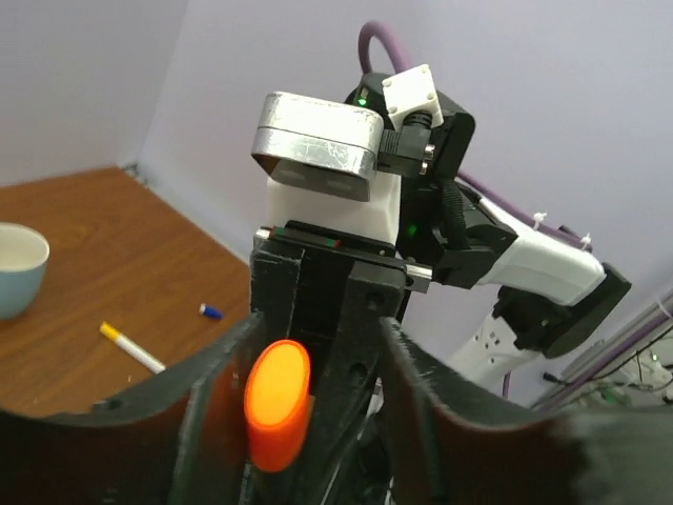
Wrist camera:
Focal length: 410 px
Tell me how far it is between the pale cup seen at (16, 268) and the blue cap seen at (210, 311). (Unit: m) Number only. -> 0.296
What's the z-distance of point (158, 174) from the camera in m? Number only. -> 0.975
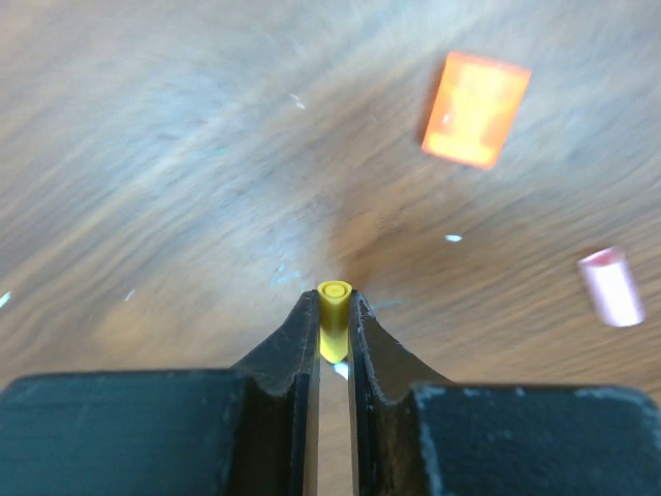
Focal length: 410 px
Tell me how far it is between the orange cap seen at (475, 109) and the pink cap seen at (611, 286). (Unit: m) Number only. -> 0.090
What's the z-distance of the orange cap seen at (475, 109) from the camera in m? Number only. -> 0.130
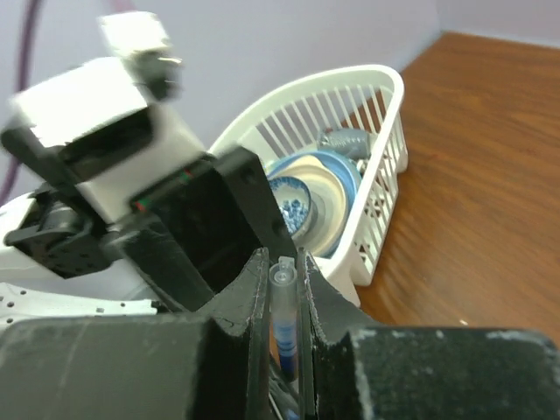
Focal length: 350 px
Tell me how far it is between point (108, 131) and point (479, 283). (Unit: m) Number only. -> 0.451
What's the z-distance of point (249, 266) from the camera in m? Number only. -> 0.118
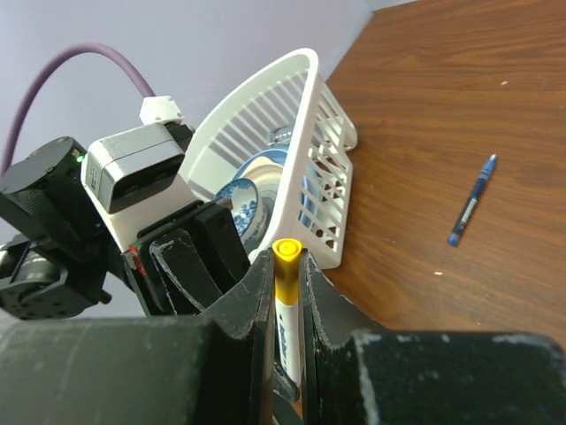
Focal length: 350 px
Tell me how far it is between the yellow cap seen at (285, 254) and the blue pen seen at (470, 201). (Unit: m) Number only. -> 0.329
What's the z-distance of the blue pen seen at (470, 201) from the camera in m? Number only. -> 0.390
